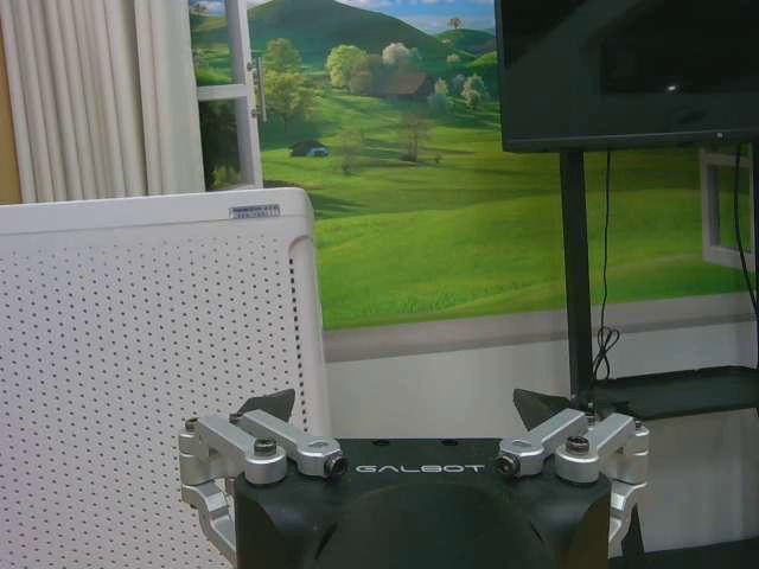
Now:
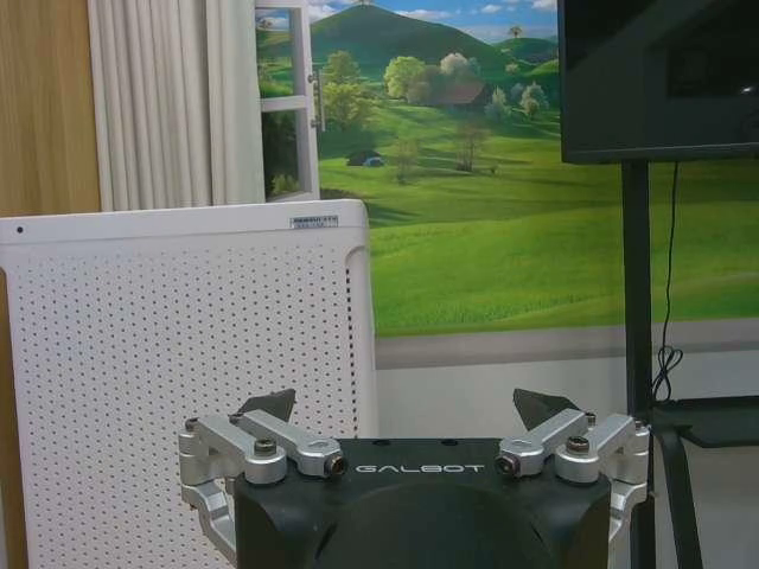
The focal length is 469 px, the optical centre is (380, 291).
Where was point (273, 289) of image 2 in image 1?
[214, 282]
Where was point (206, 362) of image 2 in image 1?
[144, 360]
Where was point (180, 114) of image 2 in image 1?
[109, 101]
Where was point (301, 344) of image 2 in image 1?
[245, 337]
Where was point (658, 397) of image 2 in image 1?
[599, 376]
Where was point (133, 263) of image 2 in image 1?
[58, 258]
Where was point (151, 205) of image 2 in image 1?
[79, 196]
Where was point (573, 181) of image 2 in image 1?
[514, 171]
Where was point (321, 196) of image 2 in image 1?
[265, 187]
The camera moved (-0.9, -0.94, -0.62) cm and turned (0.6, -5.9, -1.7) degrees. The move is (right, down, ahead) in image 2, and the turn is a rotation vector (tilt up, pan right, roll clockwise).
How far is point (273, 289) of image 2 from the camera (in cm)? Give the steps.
In image 1: (214, 282)
Lens distortion: small
With the camera's turn undone = (214, 282) rotated by (-0.6, 5.9, 1.7) degrees = (267, 283)
Parallax in x = 267 - 273 = -6 px, too small to triangulate
Depth ~ 69.5 cm
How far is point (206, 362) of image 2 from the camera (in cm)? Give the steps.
In image 1: (144, 360)
Lens distortion: small
With the camera's turn undone = (144, 360) rotated by (-0.6, 5.9, 1.7) degrees = (200, 356)
Parallax in x = 200 - 206 = -6 px, too small to triangulate
Depth ~ 70.2 cm
